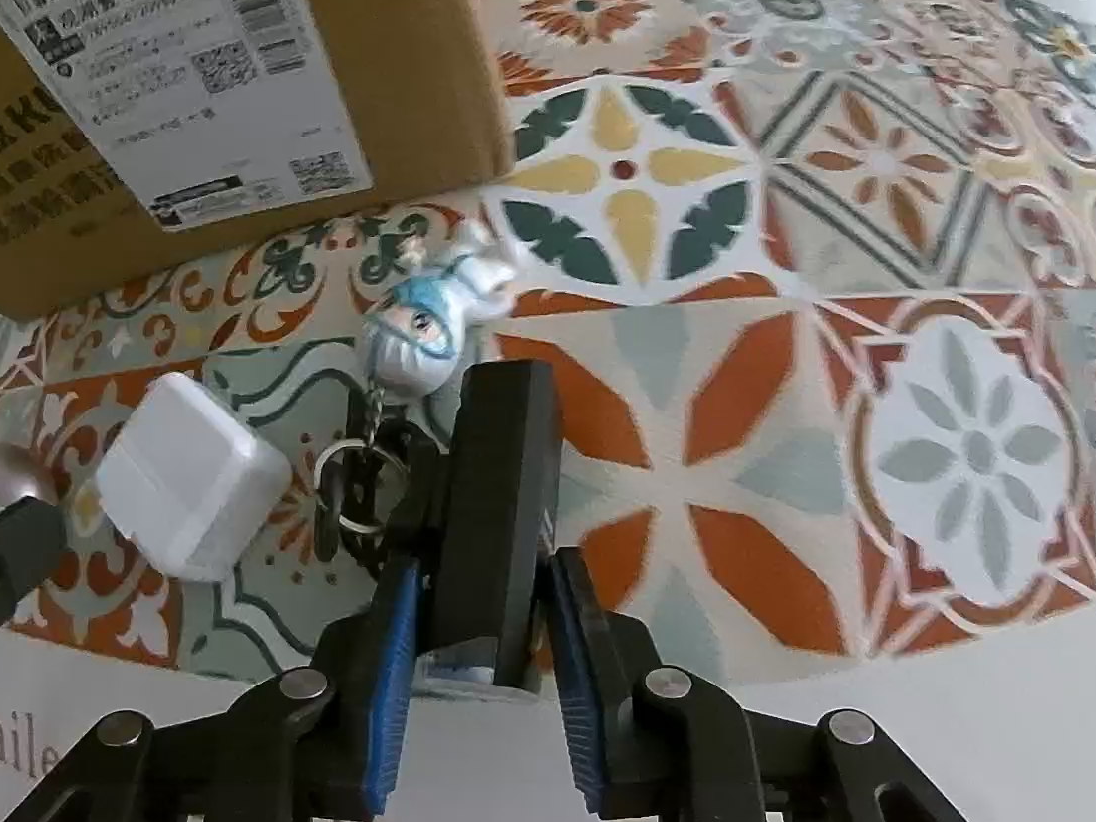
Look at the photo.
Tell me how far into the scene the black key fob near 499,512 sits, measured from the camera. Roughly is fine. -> 5 inches.
